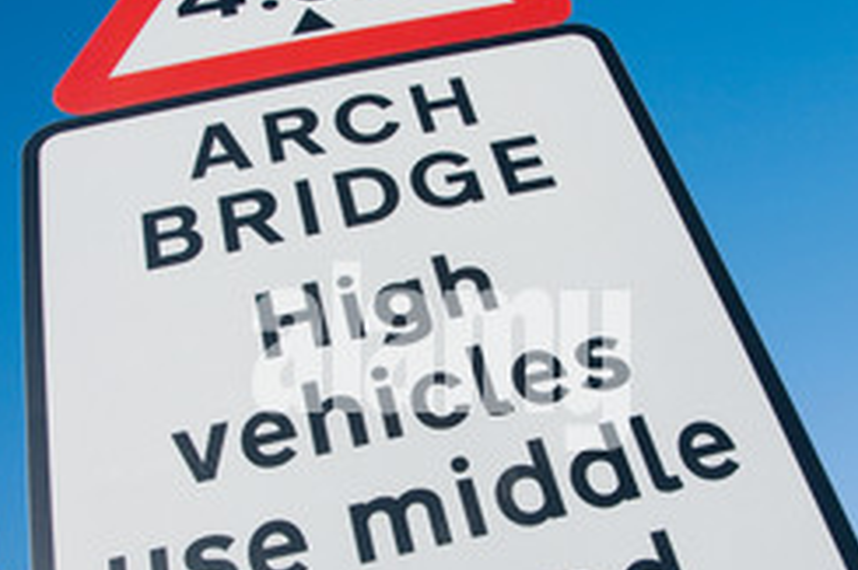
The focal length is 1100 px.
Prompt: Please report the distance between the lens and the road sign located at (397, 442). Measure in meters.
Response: 1.29 m

